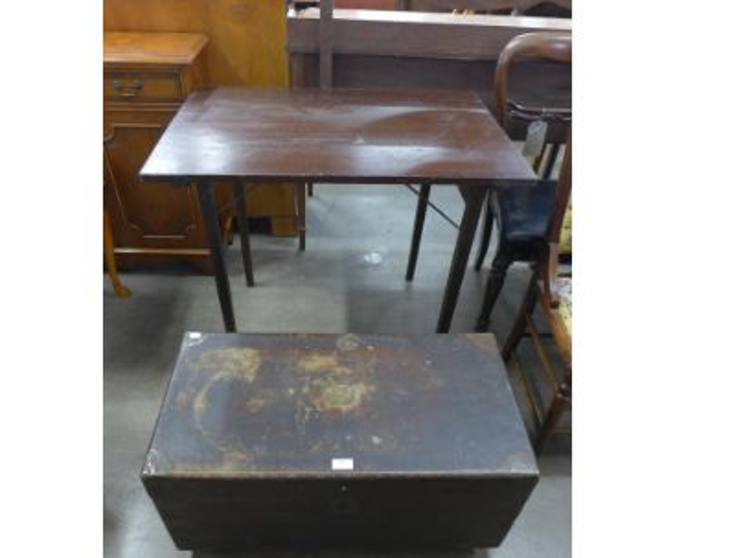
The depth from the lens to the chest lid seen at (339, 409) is 141.6 centimeters.
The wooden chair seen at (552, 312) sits 168.9 centimeters from the camera.
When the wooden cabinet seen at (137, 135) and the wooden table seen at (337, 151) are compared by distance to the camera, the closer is the wooden table.
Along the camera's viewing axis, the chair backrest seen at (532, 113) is 178.2 centimeters out.
